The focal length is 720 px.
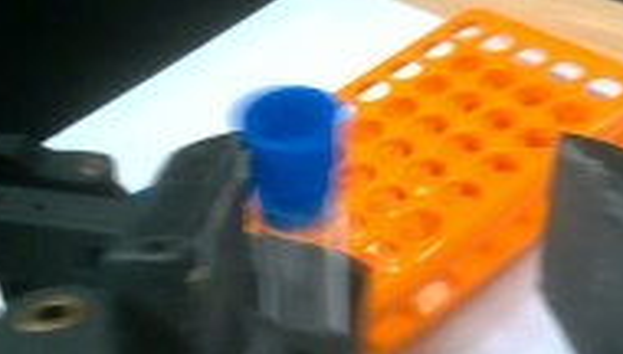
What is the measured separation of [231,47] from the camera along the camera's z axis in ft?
1.782

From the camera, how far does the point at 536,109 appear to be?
325 mm

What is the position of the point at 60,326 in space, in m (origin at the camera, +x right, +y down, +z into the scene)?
(-0.023, 0.014, 0.067)

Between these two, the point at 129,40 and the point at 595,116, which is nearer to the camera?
the point at 595,116

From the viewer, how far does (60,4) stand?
40.82 inches

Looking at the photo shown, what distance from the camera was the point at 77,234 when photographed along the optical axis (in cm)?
15.1

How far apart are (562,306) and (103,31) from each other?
1.094m

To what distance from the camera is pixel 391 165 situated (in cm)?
32.3

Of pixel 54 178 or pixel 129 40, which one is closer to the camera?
pixel 54 178

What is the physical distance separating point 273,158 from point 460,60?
28.9 cm

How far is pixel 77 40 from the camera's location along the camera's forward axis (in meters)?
1.071

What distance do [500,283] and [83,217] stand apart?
217 mm

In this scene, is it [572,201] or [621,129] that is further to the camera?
[621,129]

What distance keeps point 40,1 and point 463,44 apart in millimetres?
808

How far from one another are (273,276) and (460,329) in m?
0.205

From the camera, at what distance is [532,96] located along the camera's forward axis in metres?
0.340

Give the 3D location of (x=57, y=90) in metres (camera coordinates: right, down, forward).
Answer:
(-0.378, -0.130, 1.067)

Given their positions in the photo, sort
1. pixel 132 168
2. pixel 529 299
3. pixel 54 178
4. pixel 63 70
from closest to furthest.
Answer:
pixel 54 178 → pixel 529 299 → pixel 132 168 → pixel 63 70

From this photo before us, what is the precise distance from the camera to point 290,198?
11.3 centimetres

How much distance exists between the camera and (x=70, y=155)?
0.173 m

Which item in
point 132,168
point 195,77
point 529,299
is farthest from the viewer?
point 195,77

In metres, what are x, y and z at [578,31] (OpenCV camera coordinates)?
(0.180, -0.098, 0.472)

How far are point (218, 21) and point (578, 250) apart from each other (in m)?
1.231
